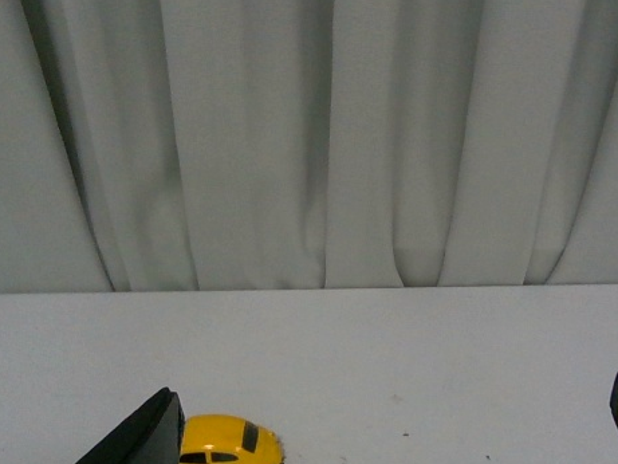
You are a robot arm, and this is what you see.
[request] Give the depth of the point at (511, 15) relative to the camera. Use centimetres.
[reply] around 39.9 centimetres
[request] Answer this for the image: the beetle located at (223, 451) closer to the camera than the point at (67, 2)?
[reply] yes
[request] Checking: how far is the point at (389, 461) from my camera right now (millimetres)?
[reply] around 391 millimetres
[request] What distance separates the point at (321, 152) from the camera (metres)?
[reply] around 0.481 metres
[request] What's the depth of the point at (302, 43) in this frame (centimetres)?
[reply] around 42.9 centimetres
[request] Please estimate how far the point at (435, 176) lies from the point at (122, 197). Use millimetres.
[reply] around 287 millimetres
